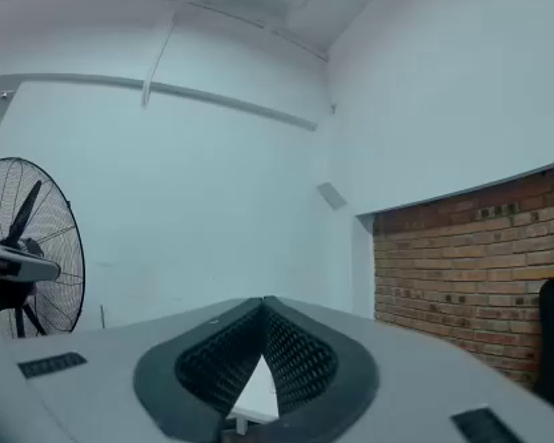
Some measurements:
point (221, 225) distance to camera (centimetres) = 117
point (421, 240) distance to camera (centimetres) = 111
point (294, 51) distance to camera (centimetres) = 159
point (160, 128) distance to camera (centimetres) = 107
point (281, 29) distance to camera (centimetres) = 153
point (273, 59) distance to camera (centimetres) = 146
